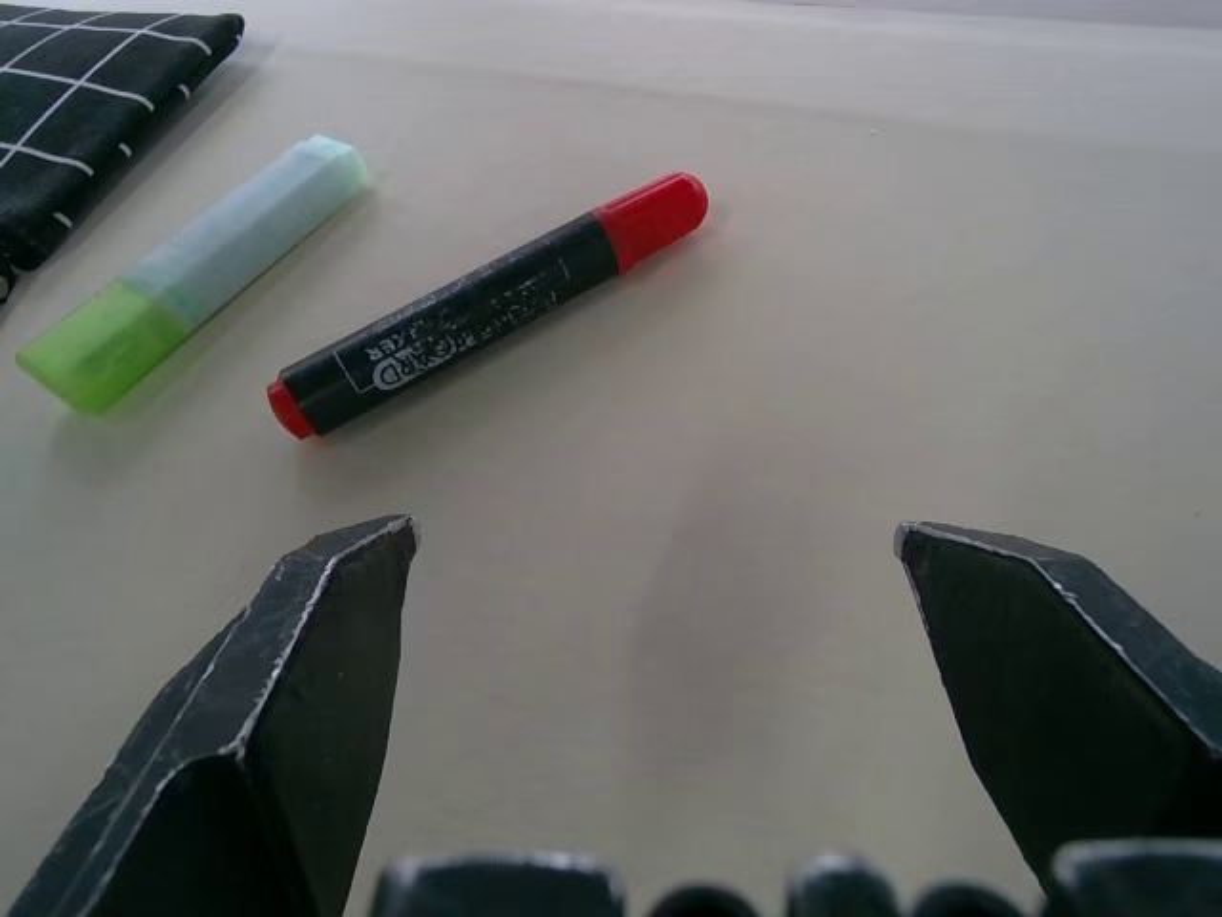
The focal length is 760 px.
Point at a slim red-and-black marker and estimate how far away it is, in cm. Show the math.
Pixel: (363, 371)
Edge pixels: (278, 416), (702, 188)
Span in the image = √((702 - 278)² + (416 - 188)²) = 481 px
Actual span ≈ 12.3 cm
Depth = focal length · actual span / span in the image = 760 · 12.3 / 481 = 19.4 cm
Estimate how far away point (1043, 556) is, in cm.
7.6
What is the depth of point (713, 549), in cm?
15.2
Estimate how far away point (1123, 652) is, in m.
0.06
